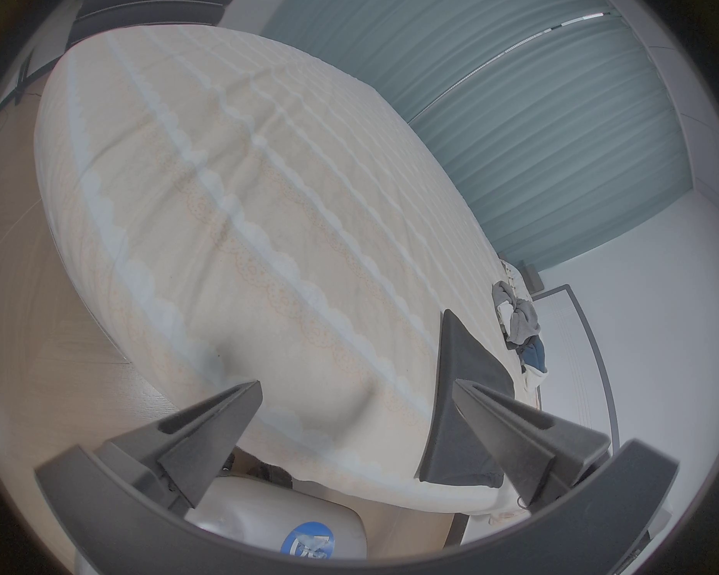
- Kindly provide the distance between point (389, 368) and point (298, 470). (in inches)
- 4.0 inches.
- Please report the distance between the lens and point (298, 470). (in inches)
- 3.5 inches.
- Which one is closer to the lens, point (343, 117) or point (502, 209), in this image?
- Point (343, 117).
- What's the additional depth of point (389, 368) compared with point (223, 217) (inches)?
- 2.0 inches.
- How far off is point (347, 411) from whoever took this picture (inches)?
- 4.8 inches.
- Is point (432, 157) at less than 20 inches from the camera? Return a boolean.
- False
- What is the Euclidean distance between point (347, 411) and point (223, 217) (inches)?
- 6.1 inches.
